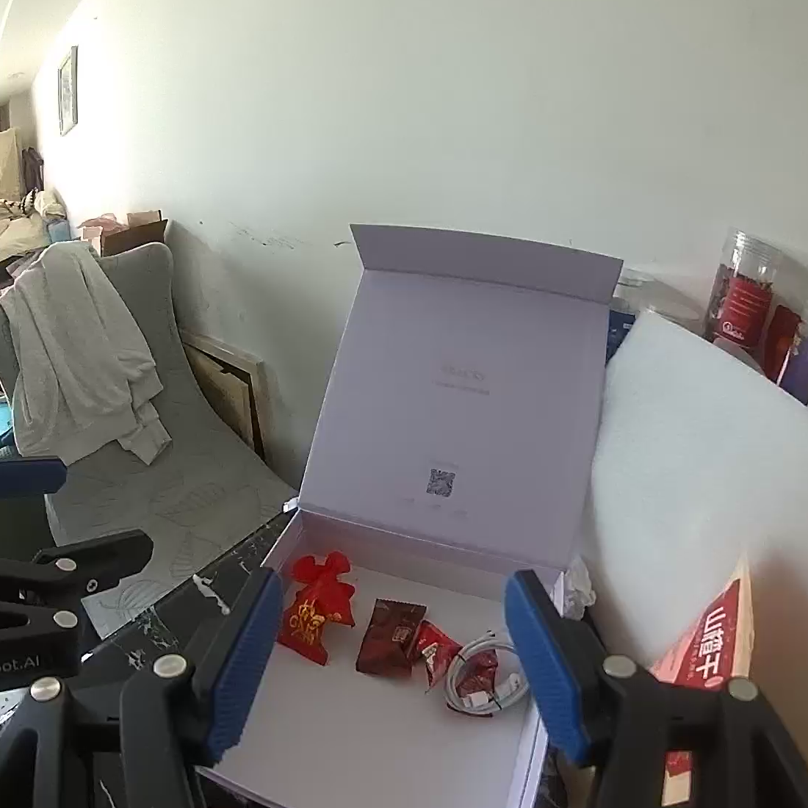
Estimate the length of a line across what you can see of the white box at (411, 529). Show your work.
Actual span ≈ 21.8 cm
Edges: (299, 499), (561, 569)
Span in the image = sqrt((561 - 299)^2 + (569 - 499)^2) = 271 px
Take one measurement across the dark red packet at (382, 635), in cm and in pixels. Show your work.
Actual span ≈ 3.9 cm
Edges: (365, 631), (415, 644)
Span in the image = sqrt((415 - 365)^2 + (644 - 631)^2) = 52 px
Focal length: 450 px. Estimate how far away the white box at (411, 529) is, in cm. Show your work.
Distance from the camera = focal length * actual span / span in the image = 450 * 21.8 / 271 = 36.2 cm
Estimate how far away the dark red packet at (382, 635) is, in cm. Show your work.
Distance from the camera = focal length * actual span / span in the image = 450 * 3.9 / 52 = 33.8 cm
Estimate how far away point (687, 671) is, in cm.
17.3
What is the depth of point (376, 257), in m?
0.372
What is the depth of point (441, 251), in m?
0.346
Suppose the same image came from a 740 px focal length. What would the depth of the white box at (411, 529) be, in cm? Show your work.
Distance from the camera = focal length * actual span / span in the image = 740 * 21.8 / 271 = 59.5 cm
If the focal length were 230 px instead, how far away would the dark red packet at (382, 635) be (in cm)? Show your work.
Distance from the camera = focal length * actual span / span in the image = 230 * 3.9 / 52 = 17.2 cm
